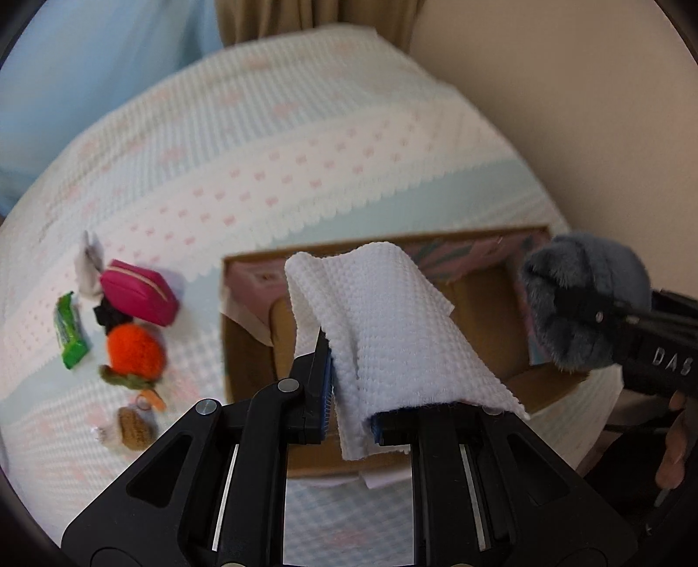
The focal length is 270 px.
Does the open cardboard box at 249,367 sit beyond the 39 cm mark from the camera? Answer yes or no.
No.
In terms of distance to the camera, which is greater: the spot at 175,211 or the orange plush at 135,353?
The spot at 175,211.
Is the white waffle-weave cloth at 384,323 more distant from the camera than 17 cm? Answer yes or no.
No.
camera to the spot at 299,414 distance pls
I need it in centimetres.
Around 6.9 cm.
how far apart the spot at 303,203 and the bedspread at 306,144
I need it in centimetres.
Around 10.2 cm.
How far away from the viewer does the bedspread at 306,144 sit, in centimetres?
Around 35.8 cm.
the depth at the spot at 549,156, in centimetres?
Around 41.9 cm.
